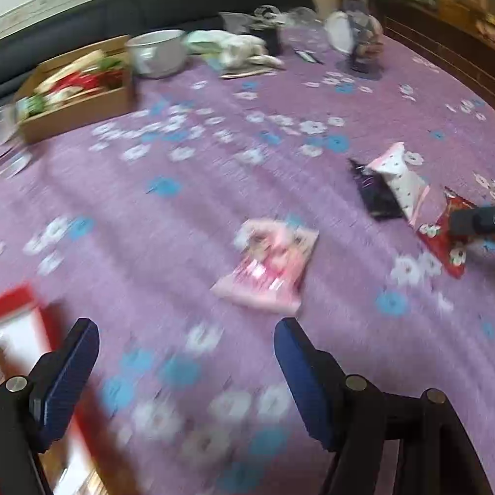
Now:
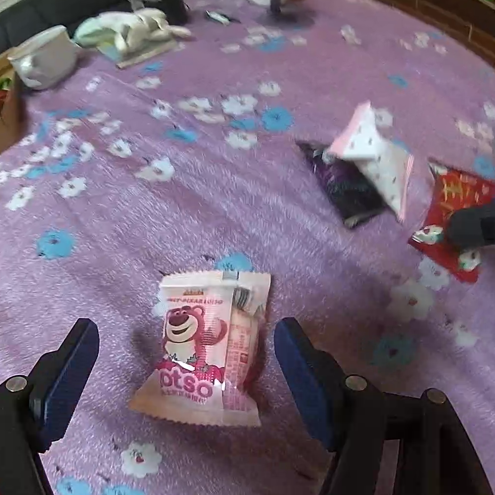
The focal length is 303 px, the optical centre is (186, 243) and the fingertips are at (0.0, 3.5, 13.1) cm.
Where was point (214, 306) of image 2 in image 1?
[281, 237]
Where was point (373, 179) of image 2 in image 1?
[394, 190]
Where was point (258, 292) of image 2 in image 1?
[309, 238]
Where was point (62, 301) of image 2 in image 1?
[166, 223]
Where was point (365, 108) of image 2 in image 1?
[399, 144]
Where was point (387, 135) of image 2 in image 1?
[414, 169]
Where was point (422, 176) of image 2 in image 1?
[436, 201]
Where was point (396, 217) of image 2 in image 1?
[408, 222]
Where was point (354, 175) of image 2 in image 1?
[382, 185]
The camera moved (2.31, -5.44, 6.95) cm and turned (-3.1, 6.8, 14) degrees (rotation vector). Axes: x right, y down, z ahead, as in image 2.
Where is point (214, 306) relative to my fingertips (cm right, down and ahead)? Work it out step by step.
In image 1: (281, 237)
Lens distortion: small
Corrected for the turn = (281, 237) rotated by (3.1, -6.8, -14) degrees = (237, 203)
Shift in y = 203 - 306 = -103 px
Pixels from centre = 203 - 243 = -40 px
Depth = (focal length · move down - pixels from centre · move ahead) / shift = (303 · (-5.44) - (-40) · 6.95) / (-103) = (-1648.32 - (-278)) / (-103) = -1370.32 / (-103) = 13.3 cm
Right of the camera = (x - centre x) · depth / focal length = (214 - 186) · 13.3 / 303 = 1.2 cm
Down from the camera = (y - centre y) · depth / focal length = (306 - 243) · 13.3 / 303 = 2.8 cm
From the fingertips = (right, down, depth) - fingertips = (1.2, 2.8, 13.3) - (0.0, 3.5, 13.1) = (1.2, -0.7, 0.2) cm
Between the fingers? yes
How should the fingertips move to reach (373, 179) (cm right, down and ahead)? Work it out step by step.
In image 1: (394, 190)
Lens distortion: too large to triangulate
Depth ≈ 13.8 cm
Right of the camera ≈ 10.1 cm
Down from the camera ≈ -3.4 cm
From the fingertips = (right, down, depth) - fingertips = (10.1, -3.4, 13.8) - (0.0, 3.5, 13.1) = (10.1, -6.9, 0.7) cm
Between the fingers? no
